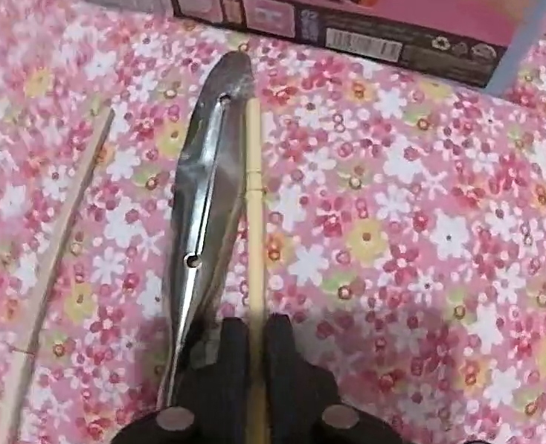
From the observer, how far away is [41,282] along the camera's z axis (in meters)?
0.14

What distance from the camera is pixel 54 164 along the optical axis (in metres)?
0.15

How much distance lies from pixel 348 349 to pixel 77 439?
0.284 ft

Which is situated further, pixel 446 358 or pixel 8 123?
pixel 8 123

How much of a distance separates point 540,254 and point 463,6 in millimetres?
79

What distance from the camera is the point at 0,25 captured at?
0.568 feet

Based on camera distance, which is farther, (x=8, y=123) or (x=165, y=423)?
(x=8, y=123)

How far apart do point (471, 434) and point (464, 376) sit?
0.058 ft

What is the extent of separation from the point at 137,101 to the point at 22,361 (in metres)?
0.10

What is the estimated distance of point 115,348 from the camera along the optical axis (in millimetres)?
128

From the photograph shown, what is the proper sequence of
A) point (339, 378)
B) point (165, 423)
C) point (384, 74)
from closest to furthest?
point (165, 423) → point (339, 378) → point (384, 74)

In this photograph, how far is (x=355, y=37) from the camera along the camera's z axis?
0.478 feet

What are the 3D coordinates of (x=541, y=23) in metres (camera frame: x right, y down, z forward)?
(0.086, -0.062, 0.116)

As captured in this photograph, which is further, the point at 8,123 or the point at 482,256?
the point at 8,123

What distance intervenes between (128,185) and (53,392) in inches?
2.82

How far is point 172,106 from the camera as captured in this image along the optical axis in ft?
0.49

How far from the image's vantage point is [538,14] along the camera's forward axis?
4.38 inches

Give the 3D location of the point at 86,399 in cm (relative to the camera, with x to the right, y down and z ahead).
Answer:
(-5.6, 5.4, 12.4)

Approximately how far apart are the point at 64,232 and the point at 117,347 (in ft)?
0.14

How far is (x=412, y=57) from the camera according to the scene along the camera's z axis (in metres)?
0.15

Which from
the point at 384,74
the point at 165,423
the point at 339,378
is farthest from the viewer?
the point at 384,74

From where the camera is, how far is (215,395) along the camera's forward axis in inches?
3.38

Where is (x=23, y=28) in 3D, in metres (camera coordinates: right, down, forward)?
(-0.111, -0.087, 0.170)
